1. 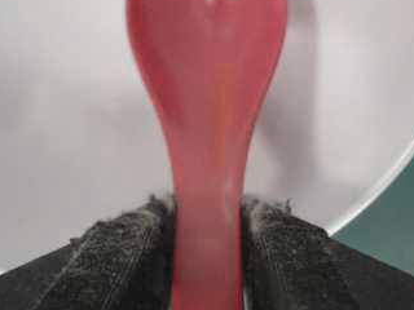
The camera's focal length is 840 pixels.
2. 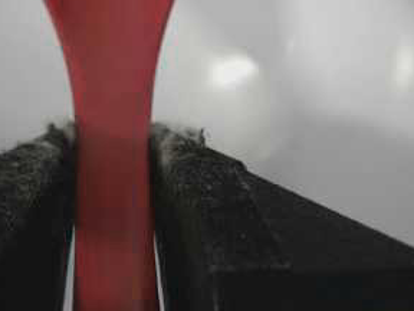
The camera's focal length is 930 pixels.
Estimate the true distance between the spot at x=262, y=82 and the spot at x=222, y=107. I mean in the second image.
about 1.2 cm
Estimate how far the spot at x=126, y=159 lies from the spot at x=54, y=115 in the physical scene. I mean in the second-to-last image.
about 2.2 cm
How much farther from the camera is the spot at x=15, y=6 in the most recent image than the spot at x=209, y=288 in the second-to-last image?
6.6 cm
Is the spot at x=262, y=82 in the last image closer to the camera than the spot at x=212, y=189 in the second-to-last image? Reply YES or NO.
NO
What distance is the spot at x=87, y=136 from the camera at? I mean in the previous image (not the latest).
about 20.3 cm
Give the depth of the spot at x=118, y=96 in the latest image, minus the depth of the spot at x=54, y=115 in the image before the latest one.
-4.0 cm
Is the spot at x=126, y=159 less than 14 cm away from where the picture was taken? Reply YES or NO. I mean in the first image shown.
NO
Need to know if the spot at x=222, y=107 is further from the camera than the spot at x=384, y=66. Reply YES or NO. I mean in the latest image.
YES
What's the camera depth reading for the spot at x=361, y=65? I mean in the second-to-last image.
about 18.0 cm
